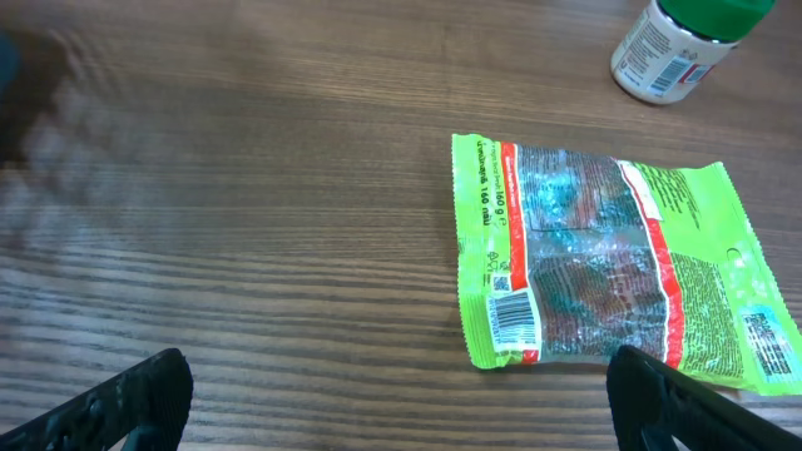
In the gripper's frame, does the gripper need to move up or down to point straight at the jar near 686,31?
Up.
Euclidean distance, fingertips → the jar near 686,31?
Approximately 31.1 cm.
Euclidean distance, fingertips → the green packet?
Approximately 16.1 cm.
